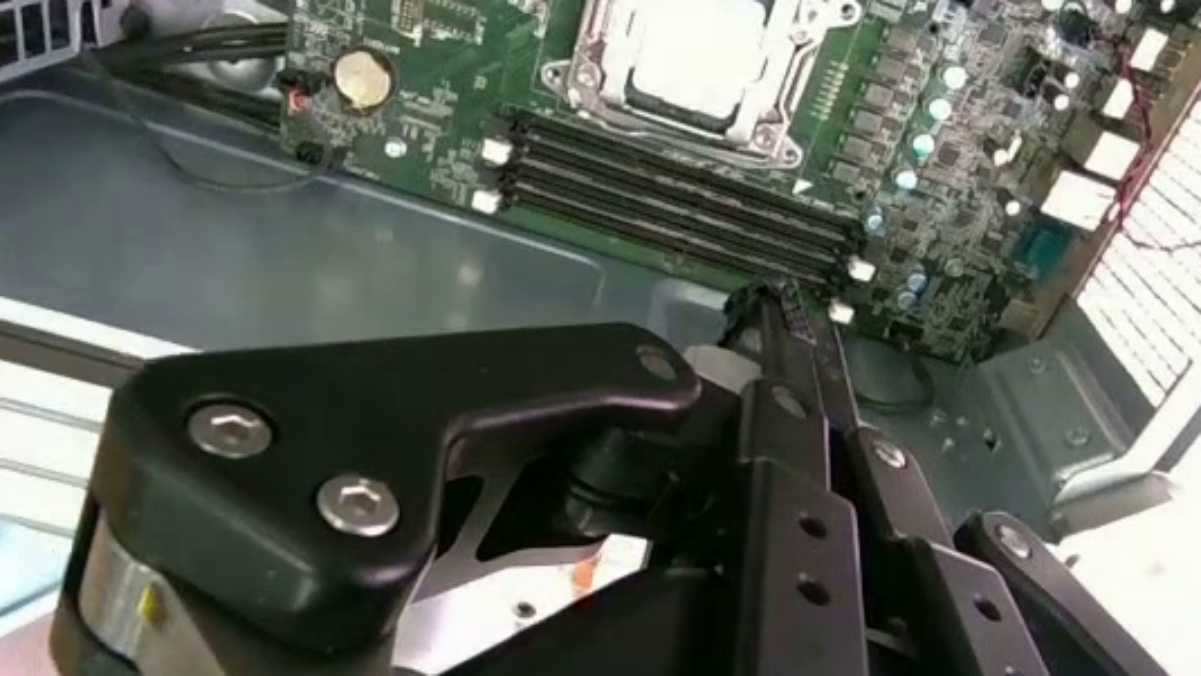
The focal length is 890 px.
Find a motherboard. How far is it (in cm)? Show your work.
Position in the image: (714, 77)
Opposite edges: (286, 114), (1089, 114)
Apparent span = 1089 - 286 = 803 px
Actual span ~ 31.0 cm
Distance = focal length * actual span / apparent span = 890 * 31.0 / 803 = 34.4 cm
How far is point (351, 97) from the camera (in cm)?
33.5
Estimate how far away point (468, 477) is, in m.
0.096
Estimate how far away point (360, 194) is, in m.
0.351
